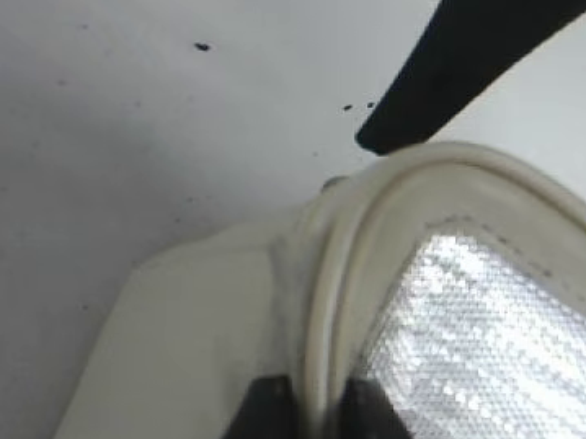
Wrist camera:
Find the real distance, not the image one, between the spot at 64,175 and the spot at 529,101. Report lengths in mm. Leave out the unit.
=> 171
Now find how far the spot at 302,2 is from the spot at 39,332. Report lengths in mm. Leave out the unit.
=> 138
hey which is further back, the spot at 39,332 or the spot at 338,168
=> spot at 338,168
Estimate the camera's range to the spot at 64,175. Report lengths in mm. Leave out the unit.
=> 243
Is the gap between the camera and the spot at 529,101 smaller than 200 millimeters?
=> No
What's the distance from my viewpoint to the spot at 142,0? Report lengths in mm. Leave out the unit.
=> 258
